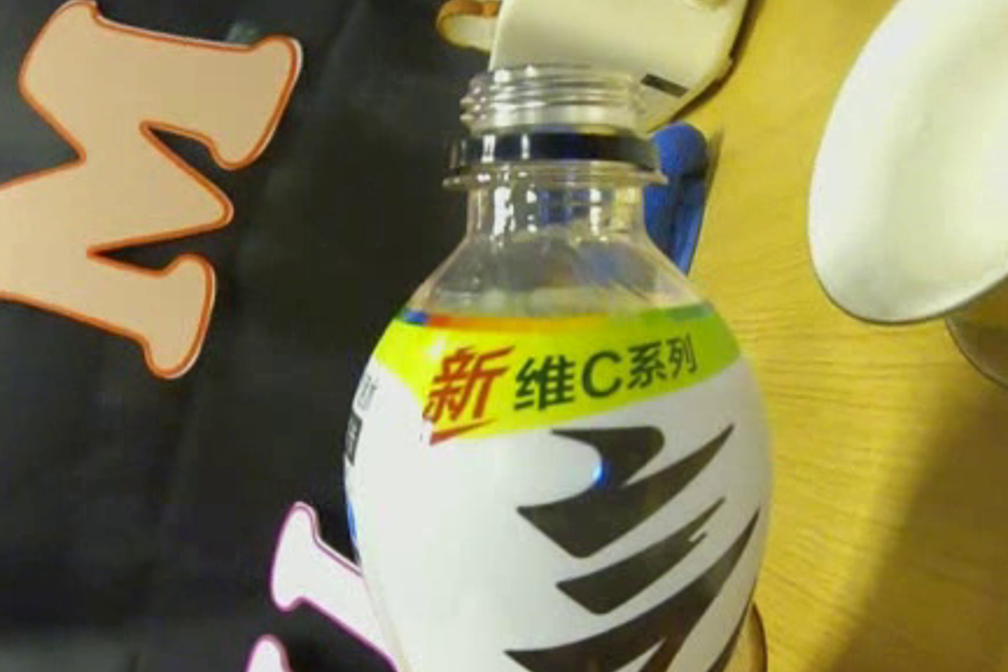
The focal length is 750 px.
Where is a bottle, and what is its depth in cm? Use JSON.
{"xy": [556, 435], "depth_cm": 7.8}
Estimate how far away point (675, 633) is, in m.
0.084
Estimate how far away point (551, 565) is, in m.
0.079
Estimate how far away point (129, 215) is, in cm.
65.9
